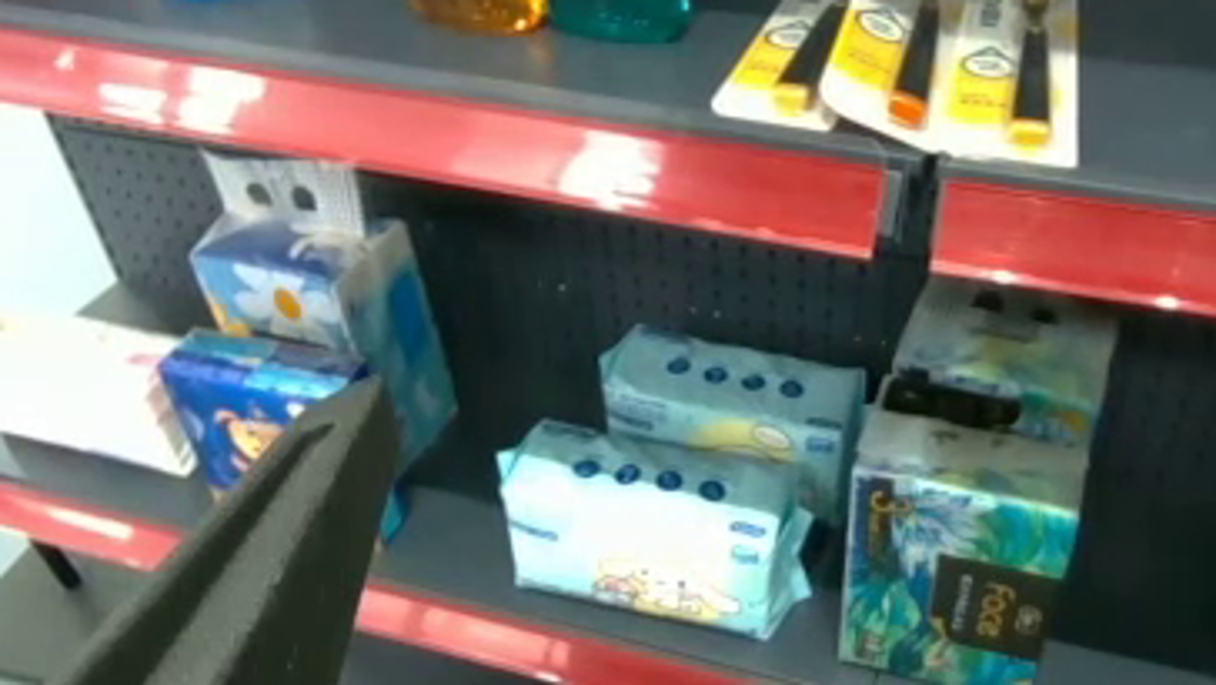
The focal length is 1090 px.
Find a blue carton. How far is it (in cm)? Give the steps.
Pixel: (322, 285)
Edge pixels: (227, 215), (448, 376)
Size in the image = sqrt((448 - 227)^2 + (376 - 215)^2) = 273 px
Real size: about 20.3 cm
Depth = focal length * real size / size in the image = 1090 * 20.3 / 273 = 81.1 cm
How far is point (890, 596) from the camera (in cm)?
69.8
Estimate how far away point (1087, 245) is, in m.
0.456
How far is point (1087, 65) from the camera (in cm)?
54.7
